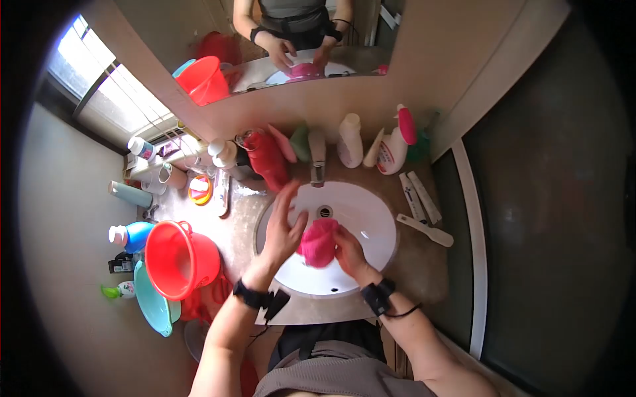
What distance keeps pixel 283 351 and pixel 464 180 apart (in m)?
0.690

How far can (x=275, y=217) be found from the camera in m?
0.363

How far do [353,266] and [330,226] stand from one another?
10.8cm

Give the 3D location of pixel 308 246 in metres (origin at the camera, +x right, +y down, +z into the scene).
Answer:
(-0.053, 0.108, 0.491)

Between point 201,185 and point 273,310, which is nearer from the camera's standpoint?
point 273,310

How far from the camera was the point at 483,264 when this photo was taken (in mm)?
387

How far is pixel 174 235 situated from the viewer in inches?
19.60

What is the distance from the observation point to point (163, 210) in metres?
0.604

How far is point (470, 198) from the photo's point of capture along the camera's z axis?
442 millimetres

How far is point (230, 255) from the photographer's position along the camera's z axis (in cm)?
57.3

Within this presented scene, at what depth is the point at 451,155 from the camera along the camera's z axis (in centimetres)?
51.0

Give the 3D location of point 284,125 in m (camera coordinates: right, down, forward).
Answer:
(-0.116, -0.194, 0.479)

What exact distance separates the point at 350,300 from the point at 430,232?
297mm

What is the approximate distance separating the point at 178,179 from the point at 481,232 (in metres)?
1.001

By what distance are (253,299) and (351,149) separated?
412mm

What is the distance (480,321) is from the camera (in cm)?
36.1

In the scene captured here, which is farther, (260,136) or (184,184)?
(184,184)

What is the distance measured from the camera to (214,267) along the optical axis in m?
0.520

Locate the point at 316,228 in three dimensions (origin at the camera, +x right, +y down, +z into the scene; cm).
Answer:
(-3.3, 6.2, 48.4)

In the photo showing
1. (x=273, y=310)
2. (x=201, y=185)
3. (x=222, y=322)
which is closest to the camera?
(x=222, y=322)

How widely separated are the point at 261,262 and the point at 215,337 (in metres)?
0.176

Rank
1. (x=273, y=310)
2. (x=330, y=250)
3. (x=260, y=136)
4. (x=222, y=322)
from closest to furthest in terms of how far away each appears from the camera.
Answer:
1. (x=222, y=322)
2. (x=273, y=310)
3. (x=260, y=136)
4. (x=330, y=250)

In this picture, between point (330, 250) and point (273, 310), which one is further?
point (330, 250)
